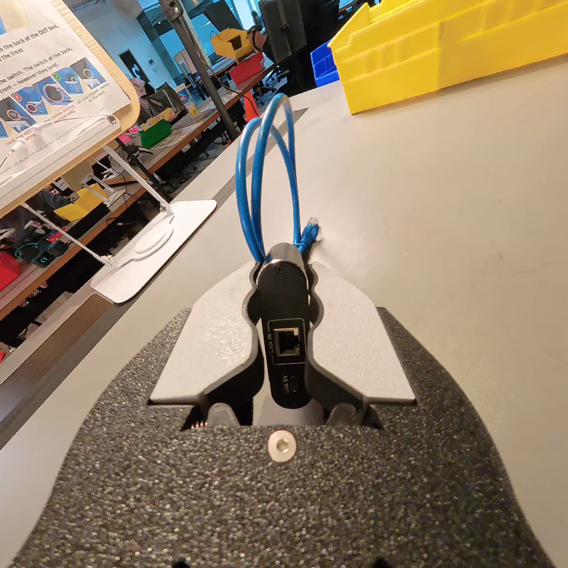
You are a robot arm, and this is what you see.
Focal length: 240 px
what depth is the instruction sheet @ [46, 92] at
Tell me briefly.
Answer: Somewhere near 12.6 inches.
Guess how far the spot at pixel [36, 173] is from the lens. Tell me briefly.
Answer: Roughly 12.3 inches from the viewpoint.
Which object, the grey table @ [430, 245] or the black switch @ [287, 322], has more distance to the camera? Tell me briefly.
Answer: The grey table.
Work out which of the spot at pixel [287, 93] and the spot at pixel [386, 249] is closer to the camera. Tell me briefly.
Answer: Going with the spot at pixel [386, 249].
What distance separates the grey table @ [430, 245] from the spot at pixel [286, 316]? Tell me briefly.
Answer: Best guess: 6.1 inches.
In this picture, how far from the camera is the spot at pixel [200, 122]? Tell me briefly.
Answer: Close to 66.9 inches.
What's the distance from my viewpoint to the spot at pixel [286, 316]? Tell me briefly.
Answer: About 4.4 inches from the camera.
